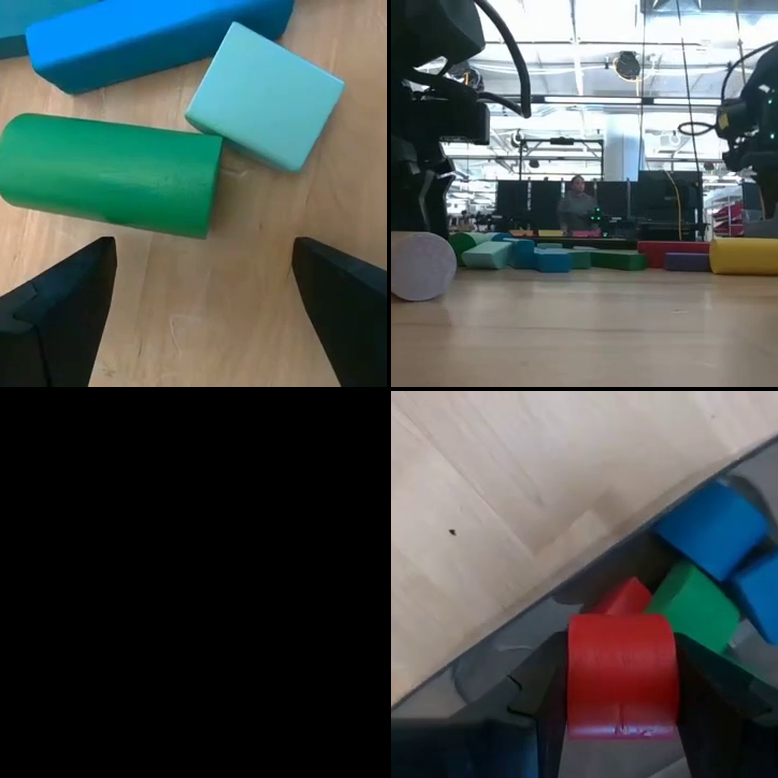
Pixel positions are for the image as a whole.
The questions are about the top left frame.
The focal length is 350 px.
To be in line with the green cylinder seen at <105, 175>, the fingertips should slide three centimetres left.
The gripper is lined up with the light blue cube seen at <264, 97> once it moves two centimetres right and five centimetres up.
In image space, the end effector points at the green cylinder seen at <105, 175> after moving up.
